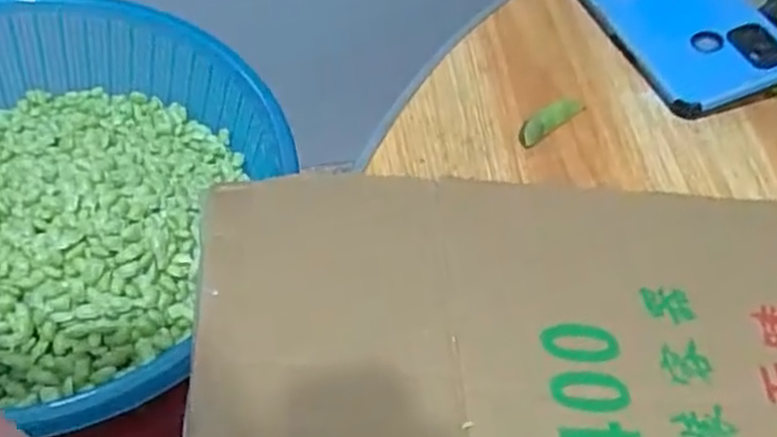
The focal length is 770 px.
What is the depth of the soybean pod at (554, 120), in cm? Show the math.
Endpoints: (520, 143), (577, 101)
Real size ≈ 4.1 cm
Size in pixels = sqrt((577 - 520)^2 + (143 - 101)^2) = 71 px
Depth = focal length * real size / size in pixels = 770 * 4.1 / 71 = 44.5 cm
